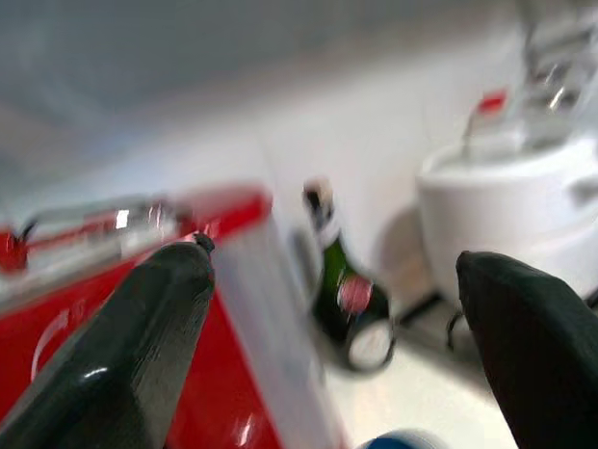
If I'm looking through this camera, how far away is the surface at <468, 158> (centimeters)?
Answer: It's about 46.5 cm away.
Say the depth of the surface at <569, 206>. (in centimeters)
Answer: About 38.3 cm.
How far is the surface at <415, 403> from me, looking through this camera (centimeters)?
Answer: 44.4 cm or so.
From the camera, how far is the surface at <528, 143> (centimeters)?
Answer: Around 45.1 cm.
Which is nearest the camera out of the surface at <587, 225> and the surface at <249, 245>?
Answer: I'd say the surface at <249, 245>.
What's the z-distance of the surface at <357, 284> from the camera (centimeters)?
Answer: The depth is 46.5 cm.
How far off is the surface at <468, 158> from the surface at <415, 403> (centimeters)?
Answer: Around 29.0 cm, point to point.
